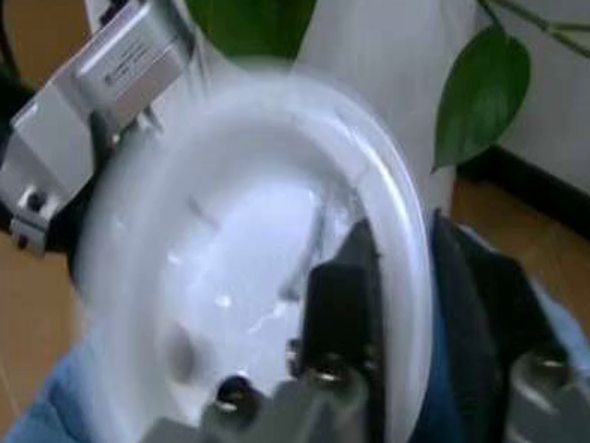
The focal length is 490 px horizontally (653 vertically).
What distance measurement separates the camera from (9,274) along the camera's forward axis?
0.93 metres

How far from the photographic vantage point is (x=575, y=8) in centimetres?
73.5

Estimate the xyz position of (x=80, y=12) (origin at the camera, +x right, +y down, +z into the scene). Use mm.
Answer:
(-421, -309, 1014)

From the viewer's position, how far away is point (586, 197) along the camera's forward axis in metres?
0.80

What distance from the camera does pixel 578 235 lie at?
0.82 meters

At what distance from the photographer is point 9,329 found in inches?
32.87

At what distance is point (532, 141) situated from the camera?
86.5cm

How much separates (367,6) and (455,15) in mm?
126

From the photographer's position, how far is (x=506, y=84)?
0.37m

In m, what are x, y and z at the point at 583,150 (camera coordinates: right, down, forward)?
(0.505, -0.094, 0.787)

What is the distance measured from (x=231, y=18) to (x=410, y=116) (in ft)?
0.79

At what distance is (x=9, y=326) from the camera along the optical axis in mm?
839

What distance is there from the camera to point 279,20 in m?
0.40

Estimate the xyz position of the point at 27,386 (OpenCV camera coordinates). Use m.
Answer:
(-0.393, 0.185, 0.748)
